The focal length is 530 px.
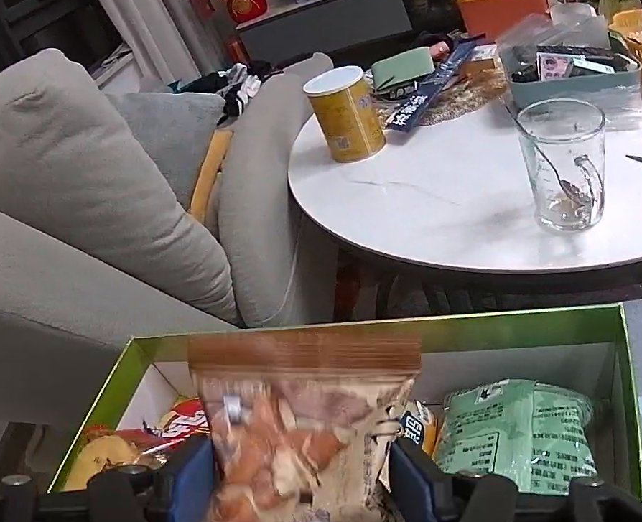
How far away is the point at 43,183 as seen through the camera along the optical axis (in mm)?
383

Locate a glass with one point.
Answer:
(565, 164)

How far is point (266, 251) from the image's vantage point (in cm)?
66.4

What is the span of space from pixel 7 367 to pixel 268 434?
0.416 meters

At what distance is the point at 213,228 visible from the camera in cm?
66.9

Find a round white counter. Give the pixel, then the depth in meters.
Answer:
[439, 201], 0.599 meters

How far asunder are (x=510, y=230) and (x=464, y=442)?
0.379 metres

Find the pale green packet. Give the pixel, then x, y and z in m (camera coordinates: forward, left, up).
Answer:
(518, 434), at (0.172, -0.070, -0.060)

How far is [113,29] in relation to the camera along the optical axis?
1949 mm

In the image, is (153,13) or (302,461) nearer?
(302,461)

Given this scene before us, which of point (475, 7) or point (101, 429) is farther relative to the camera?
point (475, 7)

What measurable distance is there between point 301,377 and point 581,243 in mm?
417

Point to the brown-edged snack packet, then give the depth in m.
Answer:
(303, 451), 0.129 m

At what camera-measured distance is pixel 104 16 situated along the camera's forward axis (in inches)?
75.05

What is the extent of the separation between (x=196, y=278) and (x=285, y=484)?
45.4 centimetres

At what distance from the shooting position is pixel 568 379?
0.234 metres

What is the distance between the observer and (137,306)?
475 mm

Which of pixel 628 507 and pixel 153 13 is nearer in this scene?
pixel 628 507

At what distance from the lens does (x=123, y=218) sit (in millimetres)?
449

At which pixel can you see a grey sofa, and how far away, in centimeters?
(22, 215), 38.7 centimeters

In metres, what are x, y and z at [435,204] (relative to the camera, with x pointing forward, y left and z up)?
(0.594, -0.129, 0.065)

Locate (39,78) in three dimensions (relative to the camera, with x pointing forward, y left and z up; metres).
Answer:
(0.363, 0.219, 0.150)
